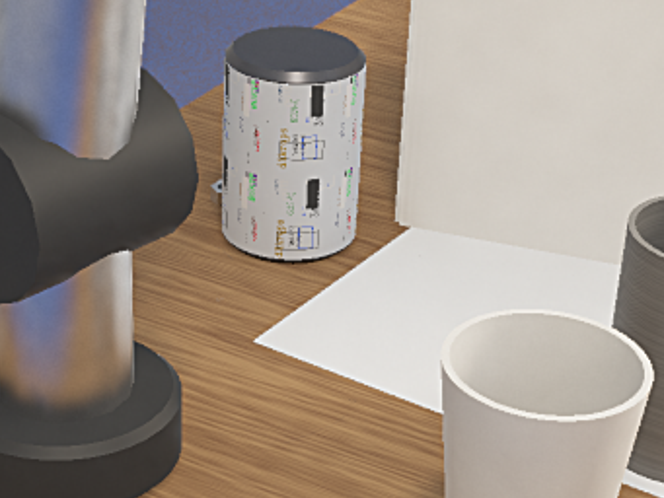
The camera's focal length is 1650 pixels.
Seen from the camera, of the can at column 291, row 142 and the cup at column 534, row 465 the further one is the can.
Seen from the camera, the surface at column 663, row 111 lies at a depth of 33.7 inches.
The surface at column 396, row 71 lies at roughly 44.8 inches from the camera.
The surface at column 427, row 442 lies at roughly 29.3 inches from the camera.
